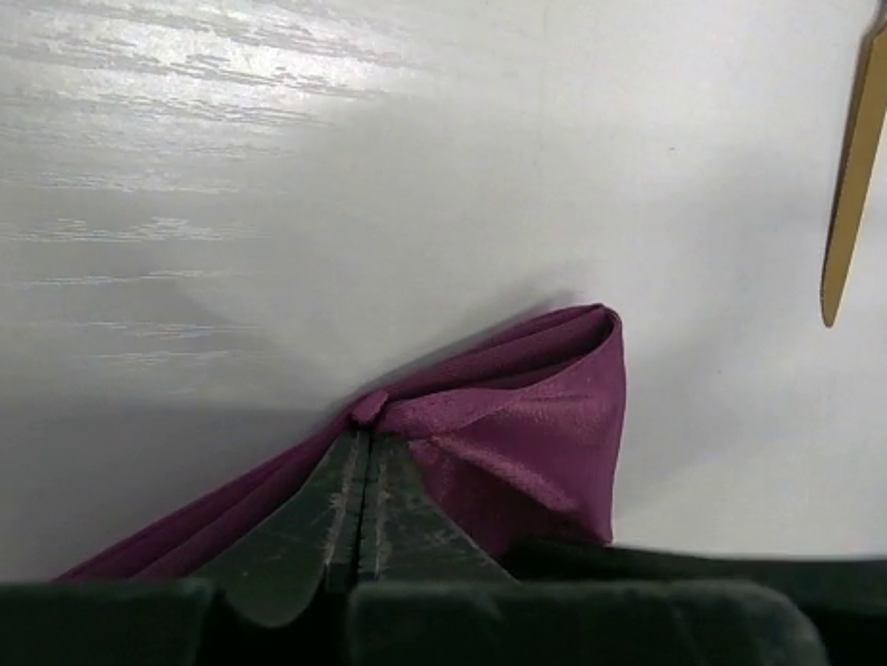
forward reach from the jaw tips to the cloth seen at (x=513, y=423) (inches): 0.5
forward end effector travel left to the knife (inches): 4.8
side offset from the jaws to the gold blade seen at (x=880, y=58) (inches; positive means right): 6.0
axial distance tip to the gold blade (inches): 5.2
